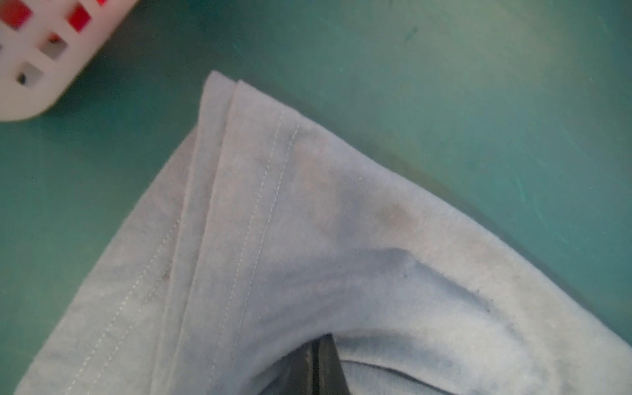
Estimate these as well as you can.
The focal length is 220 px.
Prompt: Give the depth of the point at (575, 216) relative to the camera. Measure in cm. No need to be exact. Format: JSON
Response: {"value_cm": 13}

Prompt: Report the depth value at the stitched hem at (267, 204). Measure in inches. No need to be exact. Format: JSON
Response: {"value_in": 4}

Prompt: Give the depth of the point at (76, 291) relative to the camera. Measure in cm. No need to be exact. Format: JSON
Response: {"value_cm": 8}

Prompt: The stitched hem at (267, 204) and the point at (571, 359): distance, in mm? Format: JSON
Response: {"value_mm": 167}

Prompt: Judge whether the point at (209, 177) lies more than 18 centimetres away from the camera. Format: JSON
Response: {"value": false}

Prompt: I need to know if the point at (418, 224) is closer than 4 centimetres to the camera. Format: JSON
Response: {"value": false}

